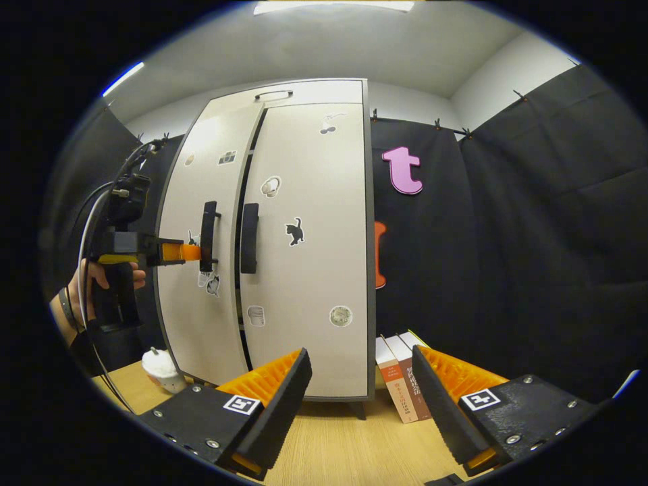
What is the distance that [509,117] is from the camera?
0.543 metres

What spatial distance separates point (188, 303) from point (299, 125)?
548mm

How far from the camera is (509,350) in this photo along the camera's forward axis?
0.524 m

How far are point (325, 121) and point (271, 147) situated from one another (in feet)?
0.478

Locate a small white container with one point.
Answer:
[160, 370]

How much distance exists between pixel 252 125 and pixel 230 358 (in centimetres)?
64.6

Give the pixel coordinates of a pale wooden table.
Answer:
(335, 449)

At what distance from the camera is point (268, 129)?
0.460 meters

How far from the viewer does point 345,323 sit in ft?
1.241

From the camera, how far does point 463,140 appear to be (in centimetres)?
91.7

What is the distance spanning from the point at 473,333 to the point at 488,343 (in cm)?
10.2

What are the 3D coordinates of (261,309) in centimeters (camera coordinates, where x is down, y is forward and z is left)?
(14.7, 39.9, 12.8)

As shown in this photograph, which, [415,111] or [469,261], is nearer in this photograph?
[469,261]

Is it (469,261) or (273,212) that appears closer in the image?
(273,212)

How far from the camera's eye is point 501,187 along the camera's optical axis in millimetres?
672

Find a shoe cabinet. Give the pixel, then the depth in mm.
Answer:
[302,270], 399 mm

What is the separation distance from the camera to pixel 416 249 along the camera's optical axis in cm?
82.6

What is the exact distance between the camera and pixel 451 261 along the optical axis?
2.627ft

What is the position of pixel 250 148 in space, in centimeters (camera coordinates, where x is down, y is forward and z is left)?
(-26.2, 46.5, 19.0)

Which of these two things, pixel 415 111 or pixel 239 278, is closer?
pixel 239 278
